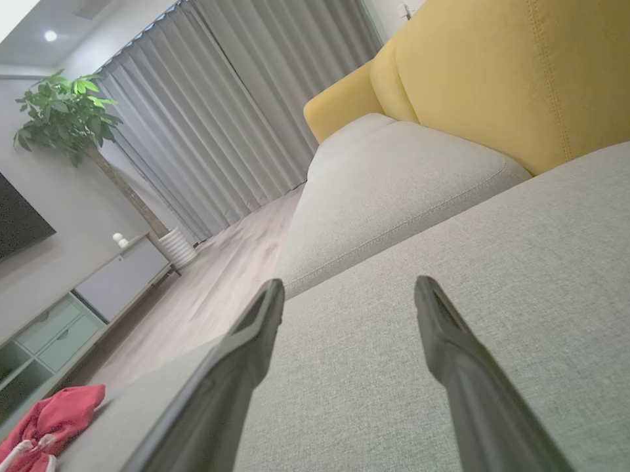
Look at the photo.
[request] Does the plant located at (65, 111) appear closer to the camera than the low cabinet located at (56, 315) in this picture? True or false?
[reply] false
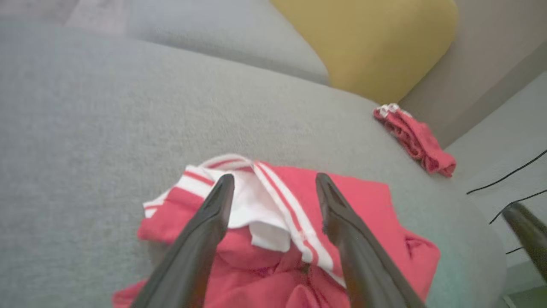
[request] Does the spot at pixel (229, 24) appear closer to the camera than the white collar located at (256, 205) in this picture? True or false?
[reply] false
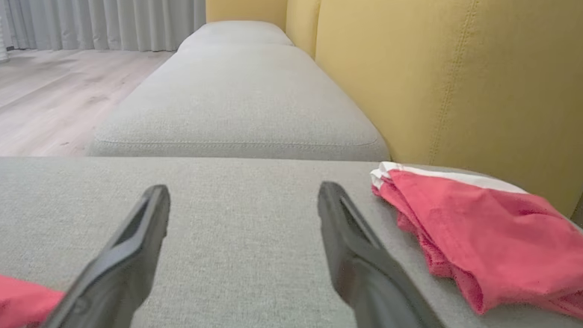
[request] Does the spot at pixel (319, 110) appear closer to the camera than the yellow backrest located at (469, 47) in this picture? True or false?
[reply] false
